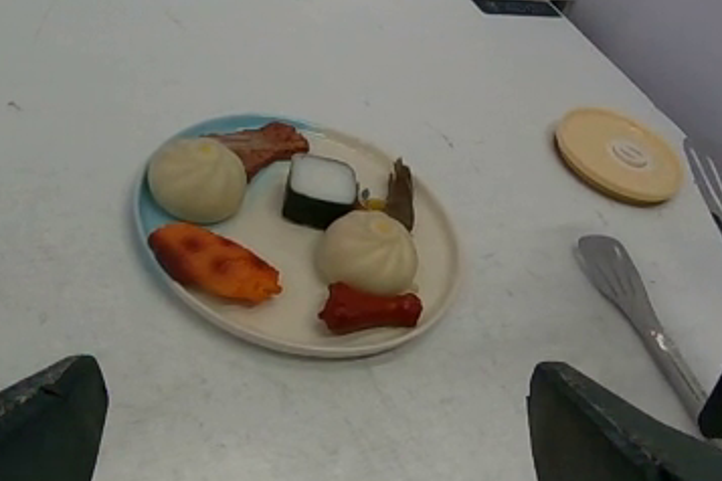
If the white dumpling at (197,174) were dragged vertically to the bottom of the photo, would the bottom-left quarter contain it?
Yes.
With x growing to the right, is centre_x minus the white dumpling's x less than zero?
No.
